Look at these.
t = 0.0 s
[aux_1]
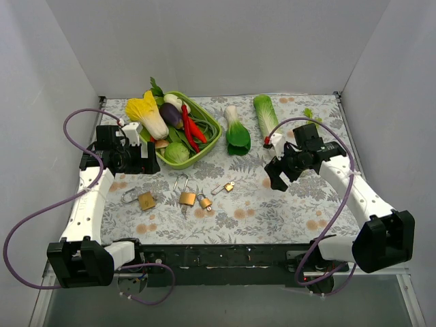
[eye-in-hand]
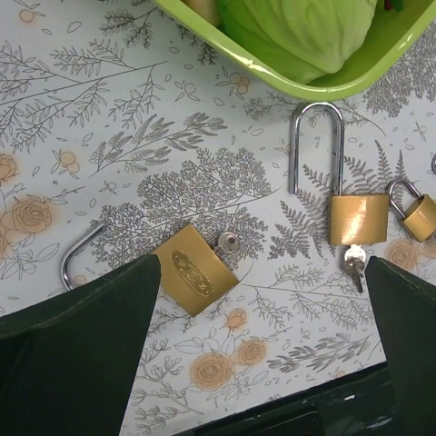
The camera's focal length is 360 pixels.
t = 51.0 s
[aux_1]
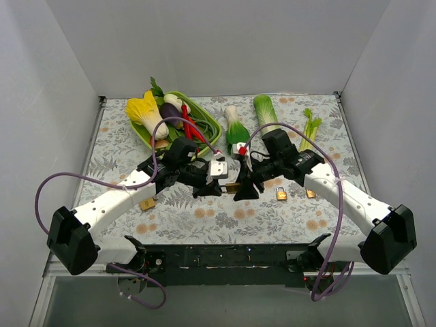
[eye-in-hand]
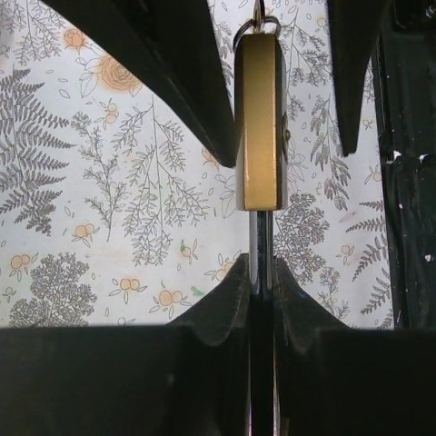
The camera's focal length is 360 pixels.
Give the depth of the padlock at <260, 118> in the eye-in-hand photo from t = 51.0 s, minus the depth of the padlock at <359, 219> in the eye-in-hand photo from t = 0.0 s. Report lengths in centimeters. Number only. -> -22.8
